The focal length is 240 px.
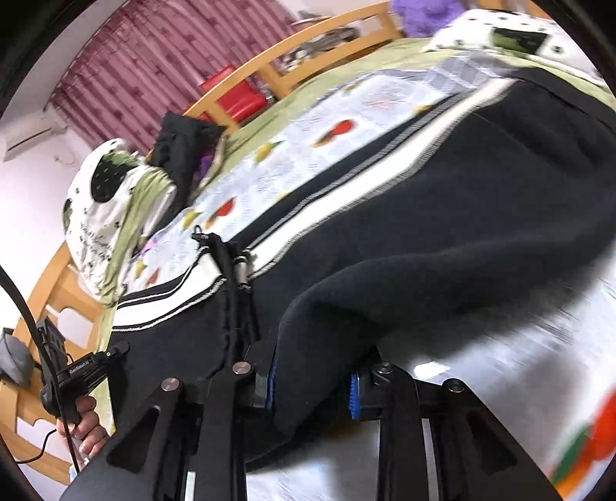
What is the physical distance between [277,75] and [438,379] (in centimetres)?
109.7

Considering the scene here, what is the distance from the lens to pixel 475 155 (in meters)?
0.141

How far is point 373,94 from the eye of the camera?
0.343 metres

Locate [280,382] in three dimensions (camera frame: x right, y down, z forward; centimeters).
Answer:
(-1.2, 4.4, 7.9)

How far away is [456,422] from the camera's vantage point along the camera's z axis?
50 mm

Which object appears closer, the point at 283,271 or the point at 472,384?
the point at 472,384

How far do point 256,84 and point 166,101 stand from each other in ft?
2.927

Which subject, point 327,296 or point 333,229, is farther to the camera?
point 333,229

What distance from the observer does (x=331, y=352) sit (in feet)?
0.282

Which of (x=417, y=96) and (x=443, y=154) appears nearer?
(x=443, y=154)

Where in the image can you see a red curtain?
(154, 73)

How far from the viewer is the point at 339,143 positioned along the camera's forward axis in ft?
1.073

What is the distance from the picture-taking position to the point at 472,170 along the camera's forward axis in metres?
0.138

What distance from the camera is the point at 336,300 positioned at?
89 mm

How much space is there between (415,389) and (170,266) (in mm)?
495

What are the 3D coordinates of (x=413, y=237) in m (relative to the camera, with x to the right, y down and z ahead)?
(0.065, -0.016, 0.143)

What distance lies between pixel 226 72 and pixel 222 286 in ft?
7.273

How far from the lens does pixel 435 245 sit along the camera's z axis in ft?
0.430
